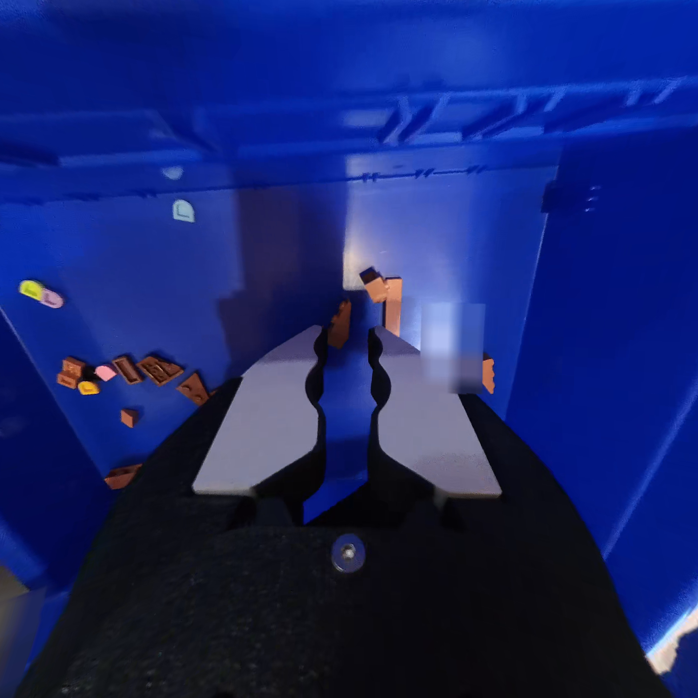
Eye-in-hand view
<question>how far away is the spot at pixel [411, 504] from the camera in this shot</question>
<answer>69 mm</answer>
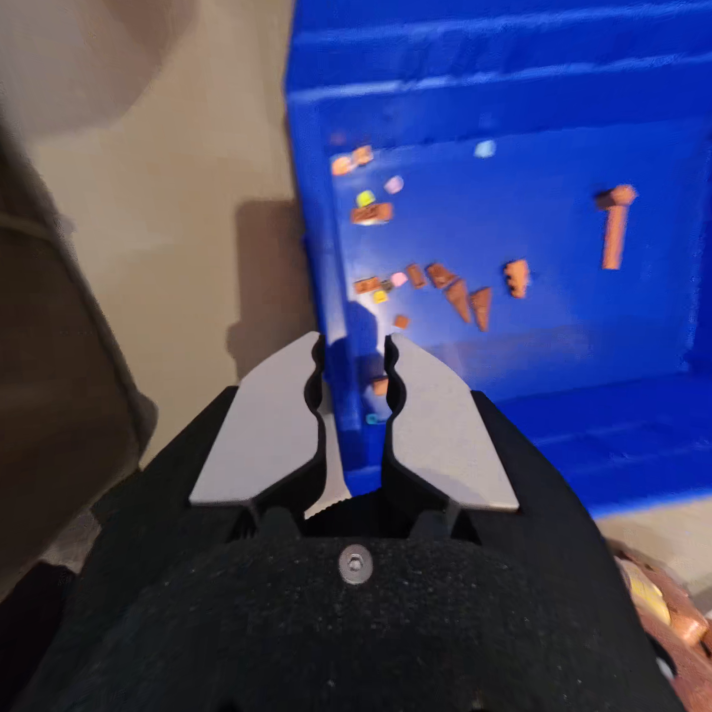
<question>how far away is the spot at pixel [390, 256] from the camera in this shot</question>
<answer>205 mm</answer>
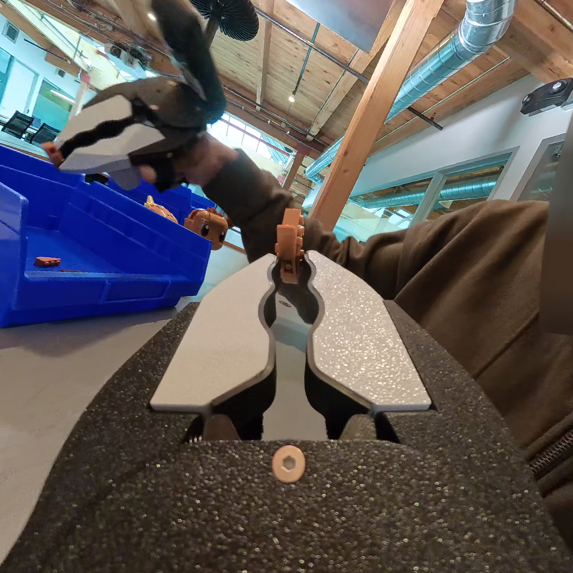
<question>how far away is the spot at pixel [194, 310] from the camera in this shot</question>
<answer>92 mm</answer>
